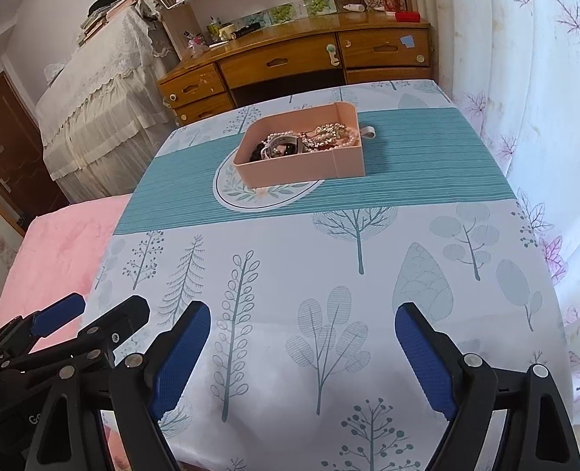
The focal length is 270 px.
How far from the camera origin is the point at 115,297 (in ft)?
1.129

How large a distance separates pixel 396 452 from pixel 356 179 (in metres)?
0.314

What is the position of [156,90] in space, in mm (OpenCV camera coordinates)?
(-709, -759, 1107)

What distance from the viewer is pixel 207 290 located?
0.300 metres

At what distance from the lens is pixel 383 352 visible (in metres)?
0.206

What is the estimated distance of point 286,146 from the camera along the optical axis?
408 millimetres

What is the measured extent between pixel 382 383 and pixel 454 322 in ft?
0.281

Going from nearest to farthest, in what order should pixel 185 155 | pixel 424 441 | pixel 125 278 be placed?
pixel 424 441
pixel 125 278
pixel 185 155

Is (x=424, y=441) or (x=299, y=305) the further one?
(x=299, y=305)

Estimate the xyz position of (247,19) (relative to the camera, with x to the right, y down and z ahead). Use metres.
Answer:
(-0.261, -1.232, 1.125)

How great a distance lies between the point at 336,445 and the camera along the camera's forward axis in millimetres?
168

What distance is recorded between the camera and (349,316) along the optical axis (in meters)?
0.235

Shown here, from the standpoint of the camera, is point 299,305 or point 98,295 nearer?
point 299,305

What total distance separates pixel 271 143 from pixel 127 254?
1.001ft

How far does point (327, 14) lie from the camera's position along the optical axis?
101.3 cm

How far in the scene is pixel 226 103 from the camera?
1.081 m

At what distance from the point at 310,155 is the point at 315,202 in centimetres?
5.9

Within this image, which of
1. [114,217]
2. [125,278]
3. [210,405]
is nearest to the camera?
[210,405]

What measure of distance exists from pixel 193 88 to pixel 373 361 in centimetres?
124.1

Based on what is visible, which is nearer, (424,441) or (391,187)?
(424,441)

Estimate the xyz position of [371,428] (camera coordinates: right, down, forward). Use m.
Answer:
(0.066, 0.160, 0.169)

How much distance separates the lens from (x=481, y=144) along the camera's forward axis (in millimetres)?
310

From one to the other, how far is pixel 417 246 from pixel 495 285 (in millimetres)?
95
